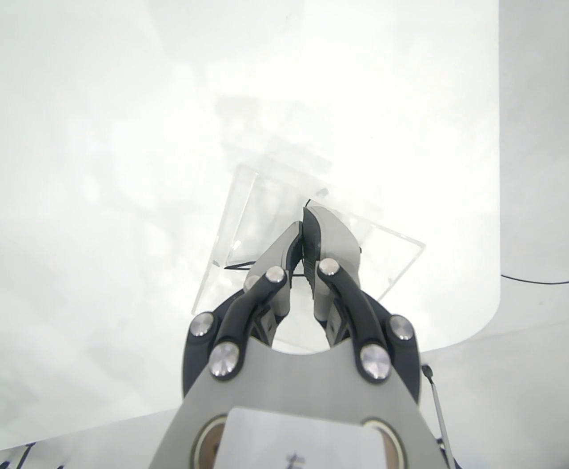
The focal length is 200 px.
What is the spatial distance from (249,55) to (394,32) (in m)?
0.071

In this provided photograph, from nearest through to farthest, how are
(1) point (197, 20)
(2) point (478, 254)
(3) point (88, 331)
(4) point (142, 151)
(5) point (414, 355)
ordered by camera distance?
(5) point (414, 355) < (1) point (197, 20) < (4) point (142, 151) < (2) point (478, 254) < (3) point (88, 331)

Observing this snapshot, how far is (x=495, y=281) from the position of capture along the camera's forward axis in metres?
0.154

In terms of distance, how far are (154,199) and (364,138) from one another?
13.9cm

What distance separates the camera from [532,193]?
0.803 m

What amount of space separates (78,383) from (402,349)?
1.144ft

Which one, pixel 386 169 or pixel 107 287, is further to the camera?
pixel 107 287

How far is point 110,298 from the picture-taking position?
166mm

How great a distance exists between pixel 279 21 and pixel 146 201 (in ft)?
0.424

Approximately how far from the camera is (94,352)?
19.5 cm

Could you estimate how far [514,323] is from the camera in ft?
3.583

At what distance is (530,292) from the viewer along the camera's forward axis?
3.283 ft

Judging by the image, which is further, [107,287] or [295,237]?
[107,287]

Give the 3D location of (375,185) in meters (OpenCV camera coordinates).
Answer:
(0.047, -0.021, 0.124)

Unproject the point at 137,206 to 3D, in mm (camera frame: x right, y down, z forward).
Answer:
(-110, -8, 133)

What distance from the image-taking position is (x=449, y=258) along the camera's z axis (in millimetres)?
145

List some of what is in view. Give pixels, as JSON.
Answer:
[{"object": "clear tray", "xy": [396, 253]}]

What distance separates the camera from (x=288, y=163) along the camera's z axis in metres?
0.120
